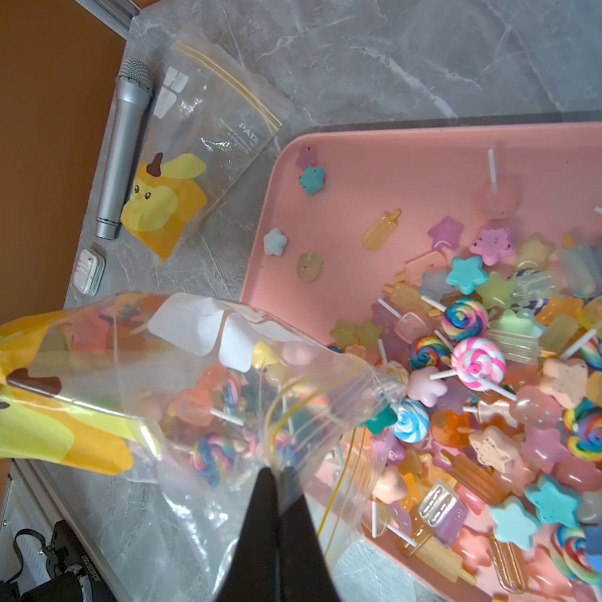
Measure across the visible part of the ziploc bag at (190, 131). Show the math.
Real span ~ 19.6 cm
Edge pixels: (122, 222), (241, 65)
Span in pixels = sqrt((241 - 122)**2 + (222 - 65)**2) = 197 px
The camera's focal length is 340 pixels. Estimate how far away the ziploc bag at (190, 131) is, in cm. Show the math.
Depth = focal length * real span / span in pixels = 340 * 19.6 / 197 = 33.8 cm
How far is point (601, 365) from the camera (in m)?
0.17
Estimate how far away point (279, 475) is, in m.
0.09
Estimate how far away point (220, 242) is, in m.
0.37
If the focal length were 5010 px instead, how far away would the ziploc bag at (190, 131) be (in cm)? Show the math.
Depth = focal length * real span / span in pixels = 5010 * 19.6 / 197 = 498.5 cm
